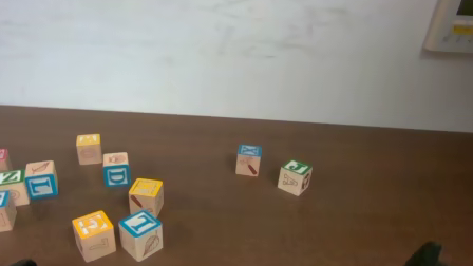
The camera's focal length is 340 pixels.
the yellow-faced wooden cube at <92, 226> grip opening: 35 mm.
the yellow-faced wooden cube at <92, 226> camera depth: 320 mm.
